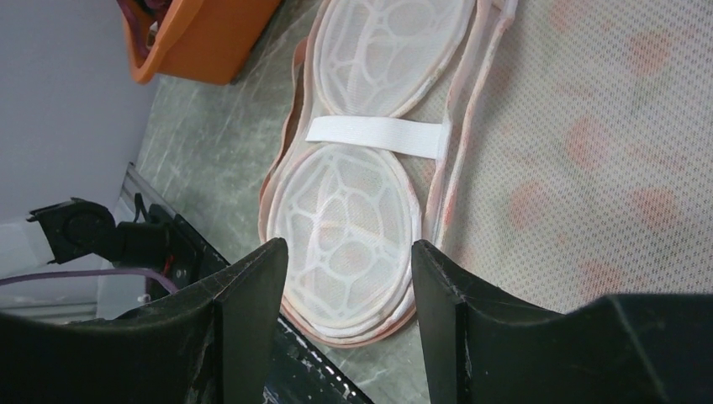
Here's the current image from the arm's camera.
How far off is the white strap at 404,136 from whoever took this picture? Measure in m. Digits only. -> 0.246
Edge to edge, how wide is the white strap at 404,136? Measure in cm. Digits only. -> 2.2
